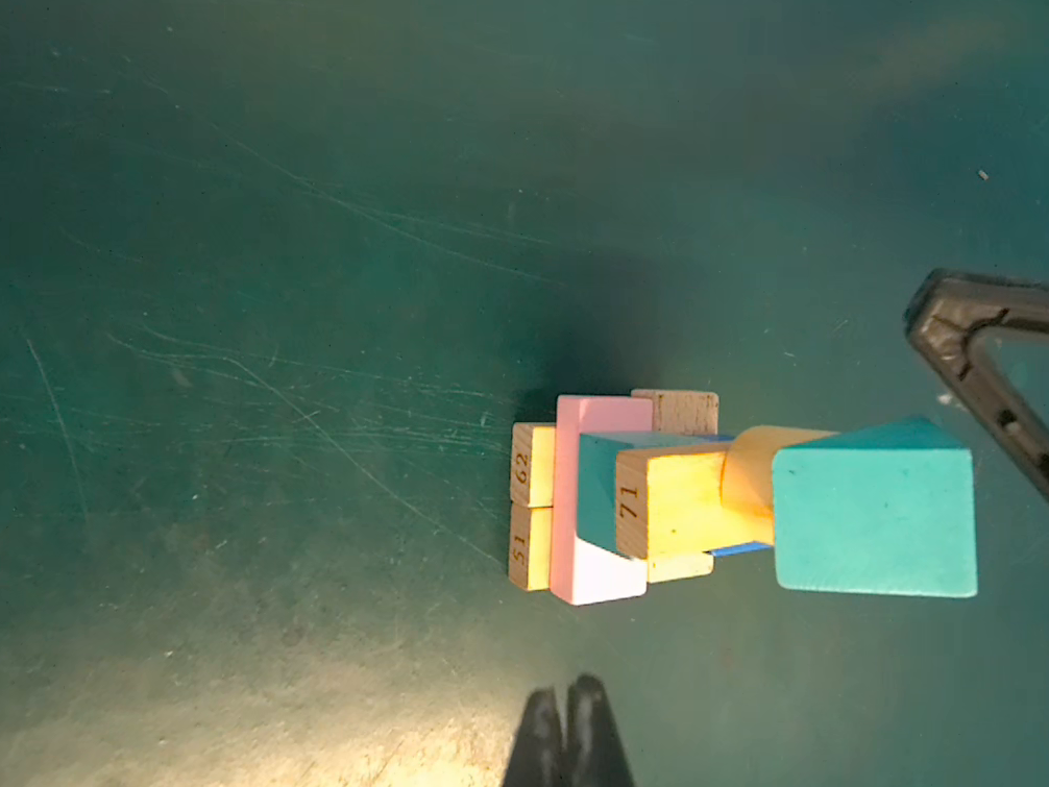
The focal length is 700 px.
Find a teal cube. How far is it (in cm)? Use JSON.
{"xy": [872, 492], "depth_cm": 15.0}
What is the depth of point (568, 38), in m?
0.253
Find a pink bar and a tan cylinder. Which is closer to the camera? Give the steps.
Pink bar: at (593, 574), depth ≈ 21.8 cm
Tan cylinder: at (747, 466), depth ≈ 18.3 cm
Compare the depths: 18.3 < 21.8
Closer to the camera: tan cylinder
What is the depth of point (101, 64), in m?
0.179
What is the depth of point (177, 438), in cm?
18.6
